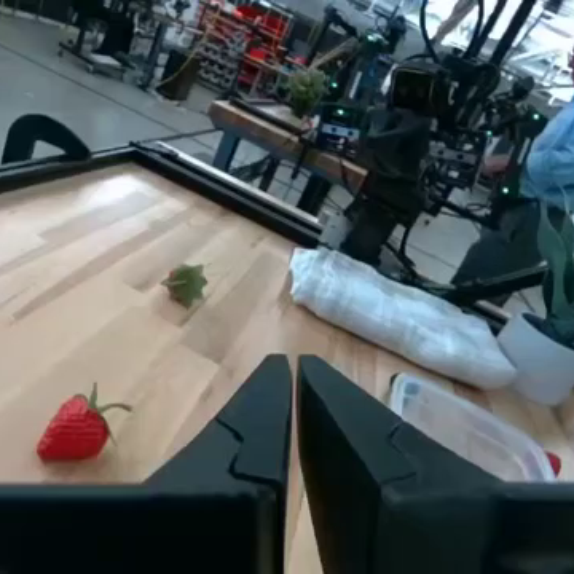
> For alignment with the strawberry at (x=75, y=437), how should the TCP move sideways and vertically in the tool frame?
(A) right: 10 cm and down: 11 cm
(B) right: 10 cm and up: 11 cm
(C) left: 10 cm and down: 11 cm
(D) left: 10 cm and up: 11 cm
C
> Project the fingertip-to-strawberry at (x=75, y=437) vector onto the approach axis: how long is it?
(A) 8 cm
(B) 3 cm
(C) 13 cm
(D) 4 cm
C
